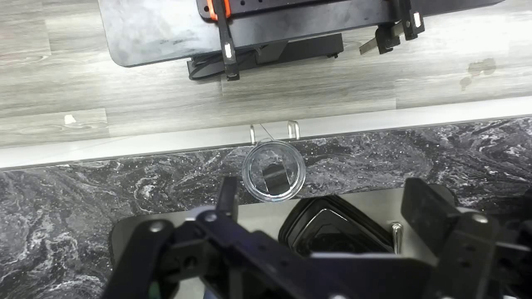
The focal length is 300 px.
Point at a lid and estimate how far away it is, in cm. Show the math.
Position in the image: (274, 168)
Opposite edges: (242, 170), (305, 170)
Span in pixels = 305 - 242 = 63 px
True span ≈ 8.8 cm
Depth = focal length * true span / span in pixels = 300 * 8.8 / 63 = 41.9 cm
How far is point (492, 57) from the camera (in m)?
1.305
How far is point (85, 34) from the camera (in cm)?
120.6
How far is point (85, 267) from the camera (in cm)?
44.4
